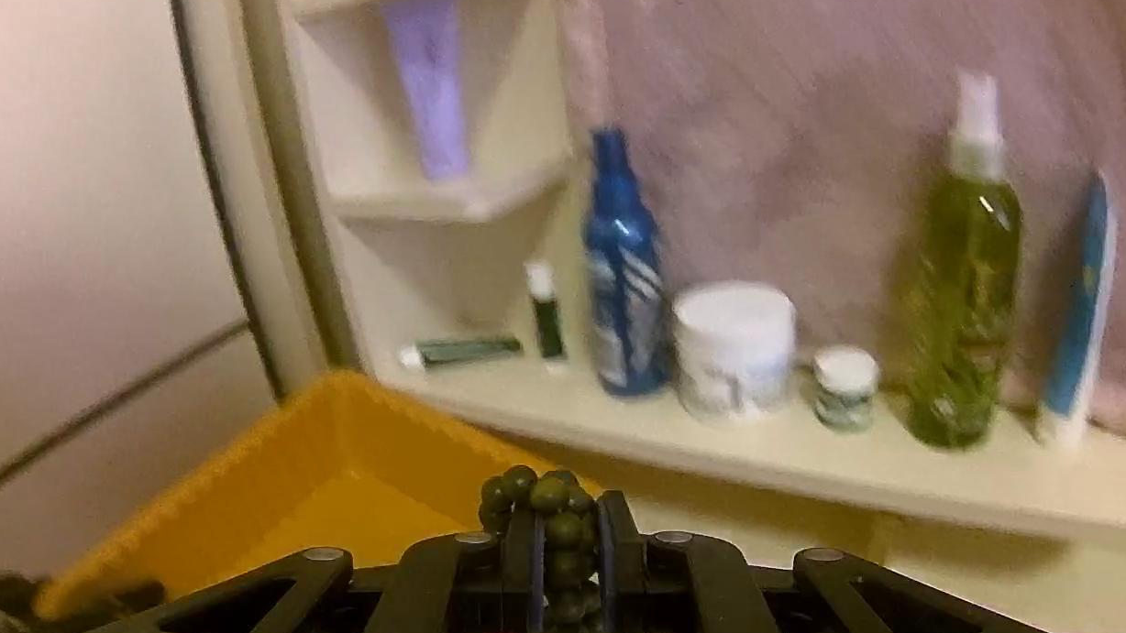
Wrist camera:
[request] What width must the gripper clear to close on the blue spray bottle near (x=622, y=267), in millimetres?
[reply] The blue spray bottle near (x=622, y=267): about 40 millimetres.
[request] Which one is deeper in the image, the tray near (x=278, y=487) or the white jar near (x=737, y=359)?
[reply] the tray
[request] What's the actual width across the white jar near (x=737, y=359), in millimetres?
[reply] Looks like 63 millimetres.
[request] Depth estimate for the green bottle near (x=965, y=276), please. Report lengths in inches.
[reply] That's 10.7 inches.
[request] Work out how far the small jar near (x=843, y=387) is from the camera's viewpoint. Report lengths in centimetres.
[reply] That's 33.0 centimetres.
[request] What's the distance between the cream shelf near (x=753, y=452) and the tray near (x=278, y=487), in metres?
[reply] Looks like 0.294 metres.
